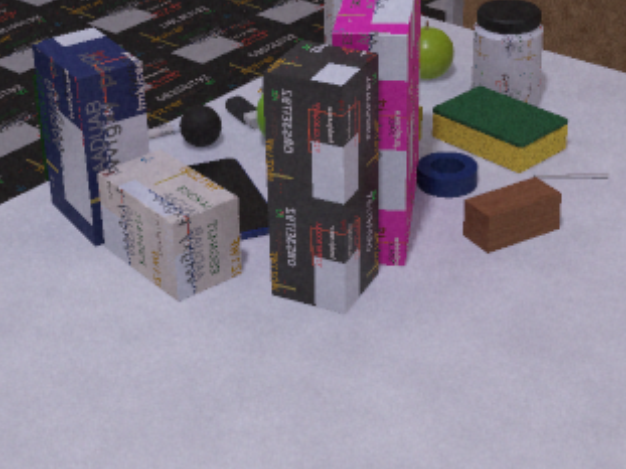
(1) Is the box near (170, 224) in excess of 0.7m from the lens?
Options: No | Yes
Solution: Yes
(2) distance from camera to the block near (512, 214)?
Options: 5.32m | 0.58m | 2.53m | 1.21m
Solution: 1.21m
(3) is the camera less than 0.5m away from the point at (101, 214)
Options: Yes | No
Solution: No
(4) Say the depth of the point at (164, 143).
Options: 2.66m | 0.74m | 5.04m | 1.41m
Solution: 1.41m
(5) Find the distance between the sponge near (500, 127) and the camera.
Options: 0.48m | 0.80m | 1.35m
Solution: 1.35m
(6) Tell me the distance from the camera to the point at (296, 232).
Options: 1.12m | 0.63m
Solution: 1.12m
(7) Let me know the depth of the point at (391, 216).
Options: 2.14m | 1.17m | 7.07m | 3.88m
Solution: 1.17m
